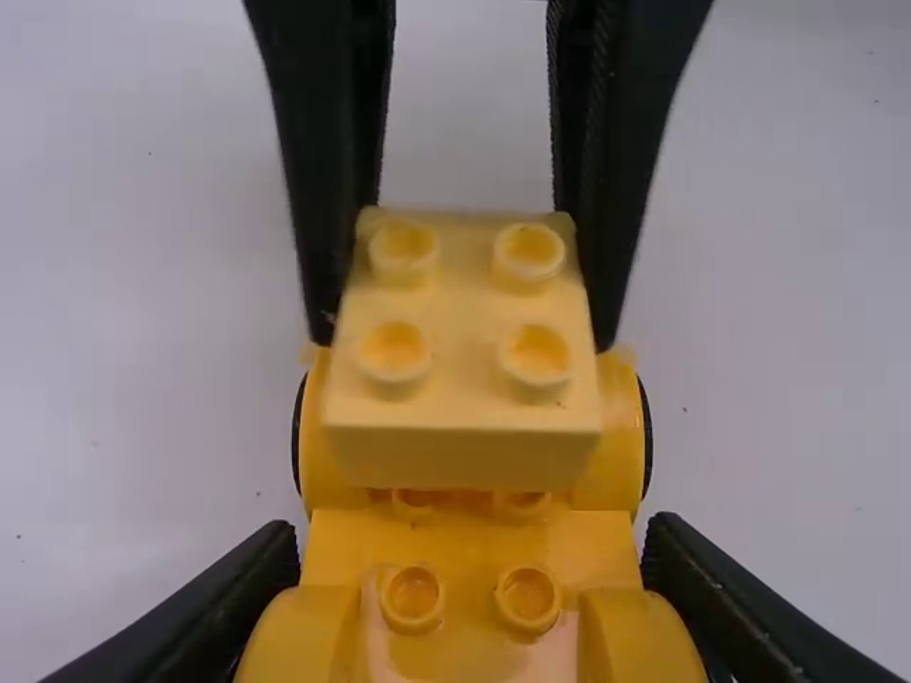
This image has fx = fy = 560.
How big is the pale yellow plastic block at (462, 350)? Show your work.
Real size ≈ 4.1 cm
Edges: (460, 486), (466, 213)
Size in the image = √((466 − 460)² + (486 − 213)²) = 273 px
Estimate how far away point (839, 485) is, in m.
0.12
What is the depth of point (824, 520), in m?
0.11
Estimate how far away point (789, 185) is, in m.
0.18
